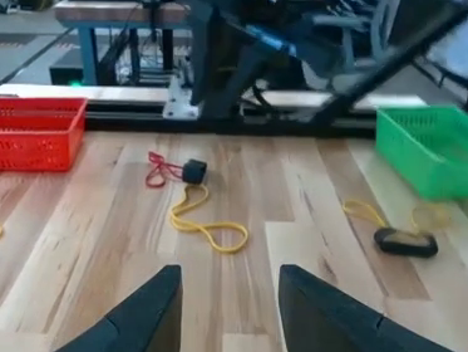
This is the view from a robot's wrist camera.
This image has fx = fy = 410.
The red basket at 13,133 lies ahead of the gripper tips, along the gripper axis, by 14 inches.
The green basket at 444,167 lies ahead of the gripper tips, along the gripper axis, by 13 inches.
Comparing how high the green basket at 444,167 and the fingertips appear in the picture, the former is higher.
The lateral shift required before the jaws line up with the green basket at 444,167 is 10 inches right.
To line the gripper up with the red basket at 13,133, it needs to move 9 inches left.
